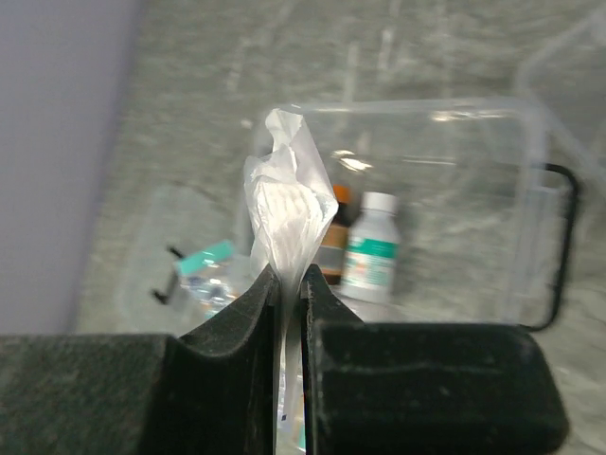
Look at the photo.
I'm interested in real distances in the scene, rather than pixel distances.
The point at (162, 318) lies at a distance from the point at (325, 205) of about 0.471 m.
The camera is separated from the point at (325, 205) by 0.154 m.
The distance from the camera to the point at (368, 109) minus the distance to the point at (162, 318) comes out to -0.139 m.
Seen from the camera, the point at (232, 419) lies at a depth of 0.062 m.
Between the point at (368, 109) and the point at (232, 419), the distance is 0.384 m.
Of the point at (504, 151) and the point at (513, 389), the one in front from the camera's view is the point at (513, 389).
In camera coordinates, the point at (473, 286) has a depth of 0.327 m.
